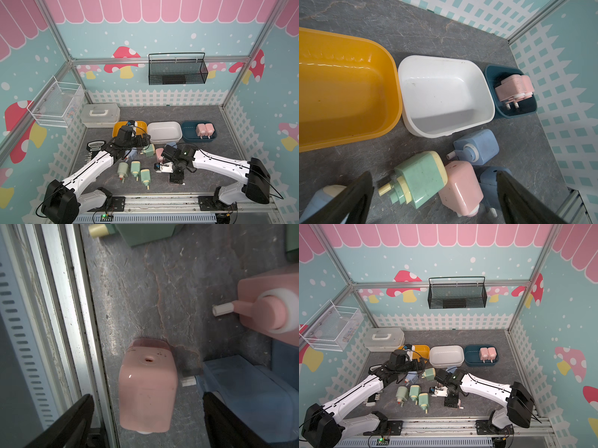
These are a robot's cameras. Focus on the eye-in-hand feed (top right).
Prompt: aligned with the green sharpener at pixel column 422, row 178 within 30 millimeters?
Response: nope

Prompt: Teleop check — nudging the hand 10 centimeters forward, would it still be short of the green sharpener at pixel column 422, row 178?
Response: nope

